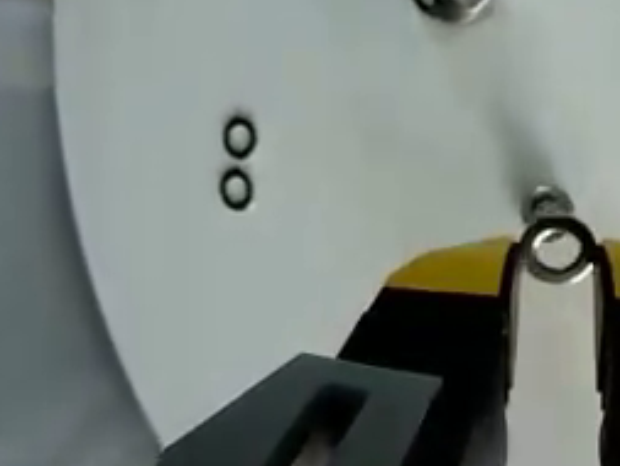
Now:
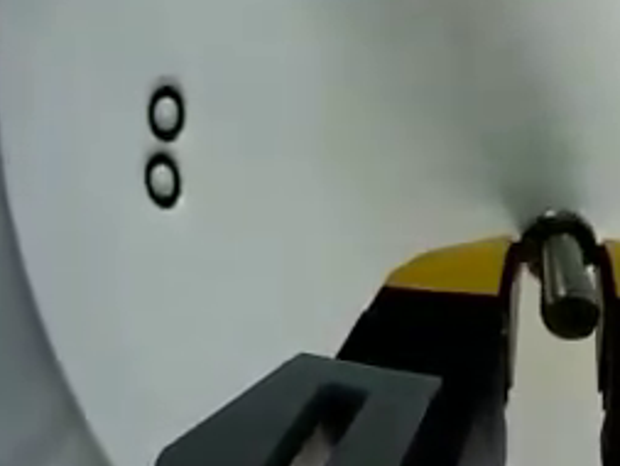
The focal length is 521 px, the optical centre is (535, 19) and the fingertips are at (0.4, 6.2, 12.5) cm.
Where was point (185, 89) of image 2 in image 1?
[256, 119]
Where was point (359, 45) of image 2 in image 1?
[392, 85]
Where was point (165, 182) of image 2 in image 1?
[239, 191]
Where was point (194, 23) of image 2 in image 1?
[243, 63]
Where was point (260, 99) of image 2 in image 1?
[317, 124]
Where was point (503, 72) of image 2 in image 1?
[501, 106]
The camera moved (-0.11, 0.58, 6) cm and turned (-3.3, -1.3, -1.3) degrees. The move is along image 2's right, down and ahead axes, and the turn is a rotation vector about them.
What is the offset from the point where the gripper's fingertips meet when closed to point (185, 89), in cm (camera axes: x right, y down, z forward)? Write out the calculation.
In image 1: (256, 119)
Lens distortion: too large to triangulate
Depth by eye ≈ 14.5 cm
Right of the camera ≈ -11.7 cm
Down from the camera ≈ 2.3 cm
Offset = (right, down, depth) − fingertips = (-11.7, 2.3, 14.5) − (0.4, 6.2, 12.5) = (-12.1, -3.9, 2.0) cm
Between the fingers? no
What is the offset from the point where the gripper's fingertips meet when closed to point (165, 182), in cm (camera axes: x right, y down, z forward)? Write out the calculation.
In image 1: (239, 191)
Lens distortion: too large to triangulate
Depth by eye ≈ 13.8 cm
Right of the camera ≈ -12.6 cm
Down from the camera ≈ 5.5 cm
Offset = (right, down, depth) − fingertips = (-12.6, 5.5, 13.8) − (0.4, 6.2, 12.5) = (-13.0, -0.7, 1.3) cm
Between the fingers? no
